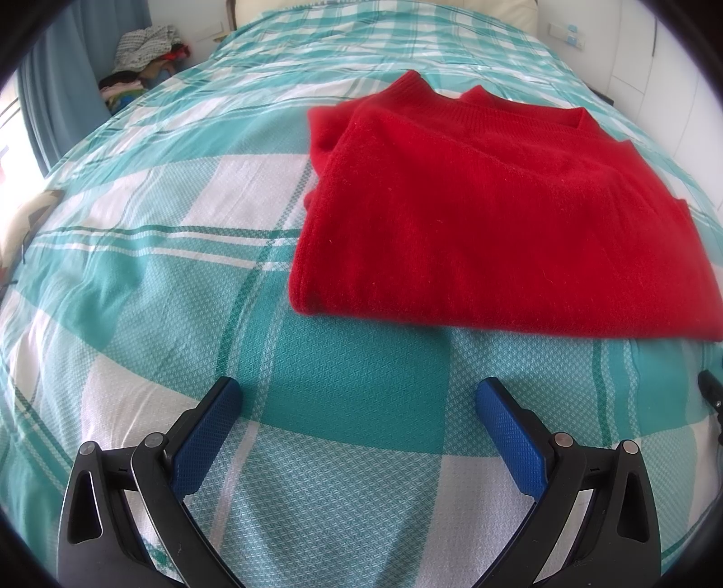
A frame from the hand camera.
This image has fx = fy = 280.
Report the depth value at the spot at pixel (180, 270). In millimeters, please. That's 128 millimeters.
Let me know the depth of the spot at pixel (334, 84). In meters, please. Approximately 0.240 meters.
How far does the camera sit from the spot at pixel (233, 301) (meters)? The spot at pixel (233, 301) sits about 0.118 meters away.
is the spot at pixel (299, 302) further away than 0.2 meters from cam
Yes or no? No.
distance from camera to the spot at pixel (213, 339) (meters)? Roughly 0.107 meters from the viewpoint.
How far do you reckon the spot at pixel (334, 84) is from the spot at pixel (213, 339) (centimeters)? 29.1 centimeters or so.
